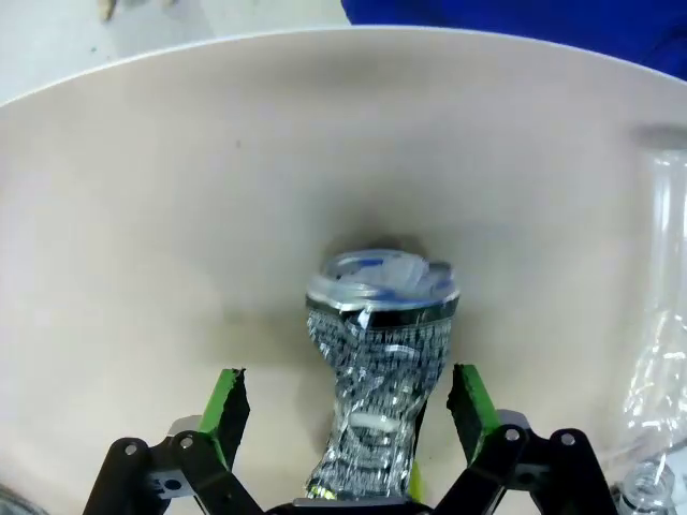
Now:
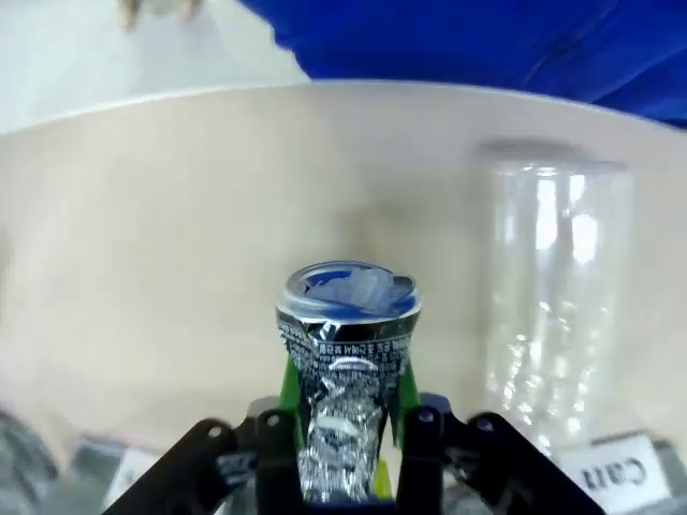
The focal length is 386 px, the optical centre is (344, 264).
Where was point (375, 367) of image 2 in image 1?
moved
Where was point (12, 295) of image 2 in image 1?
out of view
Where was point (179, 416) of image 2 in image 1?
hidden
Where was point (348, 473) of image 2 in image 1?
moved
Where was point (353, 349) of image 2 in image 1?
moved
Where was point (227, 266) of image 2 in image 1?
hidden
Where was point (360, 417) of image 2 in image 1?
moved
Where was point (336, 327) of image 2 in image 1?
moved
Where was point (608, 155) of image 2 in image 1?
out of view
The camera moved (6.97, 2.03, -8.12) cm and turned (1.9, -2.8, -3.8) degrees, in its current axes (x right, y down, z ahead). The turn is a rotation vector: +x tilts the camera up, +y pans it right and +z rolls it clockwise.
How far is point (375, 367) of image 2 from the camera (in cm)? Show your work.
Same point in image 1: it moved, so can't triangulate
Estimated depth ≈ 12.0 cm
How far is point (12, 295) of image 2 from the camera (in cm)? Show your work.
Same point in image 1: out of view, so can't triangulate
Estimated depth ≈ 27.2 cm
